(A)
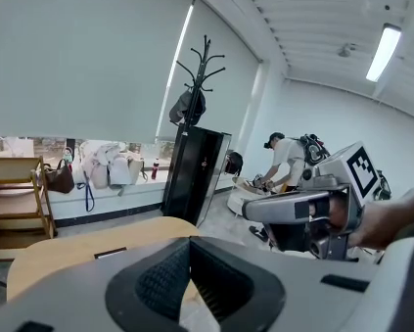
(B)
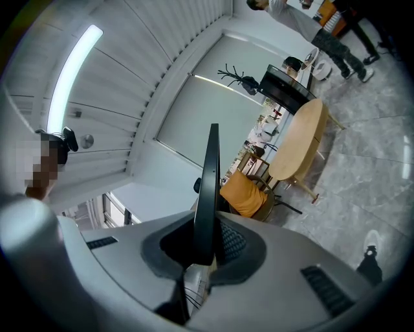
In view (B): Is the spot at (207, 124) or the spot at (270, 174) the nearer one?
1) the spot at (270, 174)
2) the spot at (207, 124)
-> 1) the spot at (270, 174)
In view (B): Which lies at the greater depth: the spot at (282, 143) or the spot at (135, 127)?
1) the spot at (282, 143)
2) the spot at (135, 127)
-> 2) the spot at (135, 127)
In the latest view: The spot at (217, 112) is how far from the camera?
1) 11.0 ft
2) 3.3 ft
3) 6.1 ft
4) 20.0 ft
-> 3) 6.1 ft
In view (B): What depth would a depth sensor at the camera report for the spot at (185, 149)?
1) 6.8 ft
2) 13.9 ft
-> 1) 6.8 ft
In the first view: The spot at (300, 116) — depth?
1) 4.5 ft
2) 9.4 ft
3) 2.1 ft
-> 2) 9.4 ft
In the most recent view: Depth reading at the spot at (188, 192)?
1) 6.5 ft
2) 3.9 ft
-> 1) 6.5 ft
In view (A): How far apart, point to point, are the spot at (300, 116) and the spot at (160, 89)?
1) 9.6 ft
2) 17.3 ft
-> 1) 9.6 ft
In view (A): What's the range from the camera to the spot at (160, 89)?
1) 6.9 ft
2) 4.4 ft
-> 2) 4.4 ft
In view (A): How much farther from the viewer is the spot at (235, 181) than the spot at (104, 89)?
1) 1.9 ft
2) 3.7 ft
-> 2) 3.7 ft
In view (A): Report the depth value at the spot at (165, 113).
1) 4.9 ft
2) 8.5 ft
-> 1) 4.9 ft
